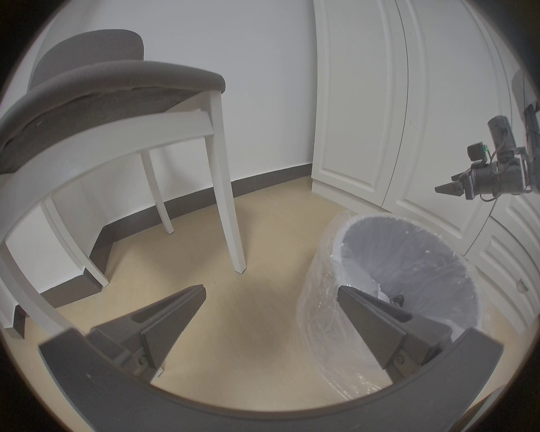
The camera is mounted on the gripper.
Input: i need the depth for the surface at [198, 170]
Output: 606 mm.
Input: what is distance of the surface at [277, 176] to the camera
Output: 894 mm.
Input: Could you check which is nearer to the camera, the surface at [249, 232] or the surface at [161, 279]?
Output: The surface at [161, 279].
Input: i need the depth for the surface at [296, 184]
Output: 924 mm.
